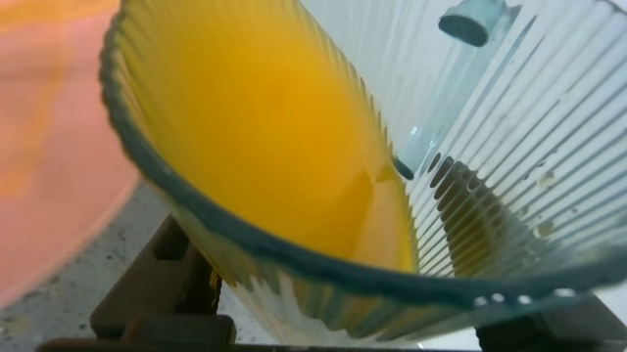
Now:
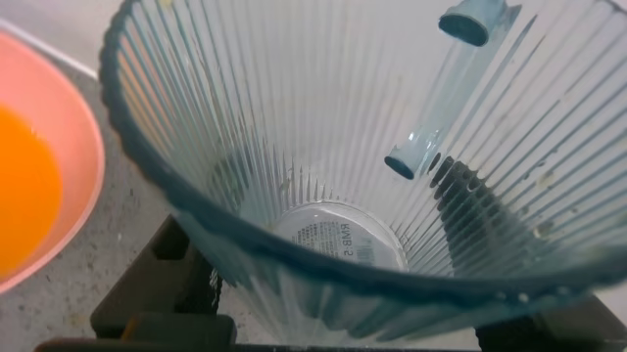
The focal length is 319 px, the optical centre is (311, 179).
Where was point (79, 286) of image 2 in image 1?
[35, 277]
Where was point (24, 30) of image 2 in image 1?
out of view
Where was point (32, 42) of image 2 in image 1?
out of view
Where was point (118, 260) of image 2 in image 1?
[99, 247]
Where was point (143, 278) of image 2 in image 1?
on the gripper
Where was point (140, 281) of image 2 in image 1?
on the gripper
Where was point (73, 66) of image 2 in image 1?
out of view
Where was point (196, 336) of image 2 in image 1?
on the gripper
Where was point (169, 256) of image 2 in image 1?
on the gripper
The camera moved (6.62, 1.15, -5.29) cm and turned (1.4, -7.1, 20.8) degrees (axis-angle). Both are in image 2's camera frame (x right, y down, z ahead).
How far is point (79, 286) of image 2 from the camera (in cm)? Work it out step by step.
Match in image 1: (35, 277)
Lens distortion: small
With the camera's turn undone = (35, 277) rotated by (-1.4, 7.1, -20.8) degrees = (143, 355)
Disparity in y = 355 - 286 = 69 px
Pixels from centre = 355 - 179 = 176 px
Depth = (focal length * move down - pixels from centre * move ahead) / disparity = (319 * 1.15 - 176 * (-5.29)) / 69 = (366.85 - (-931.04)) / 69 = 1297.89 / 69 = 18.8 cm
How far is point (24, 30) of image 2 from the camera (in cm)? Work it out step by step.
Match in image 1: out of view, so can't triangulate
Depth by eye ≈ 22.9 cm
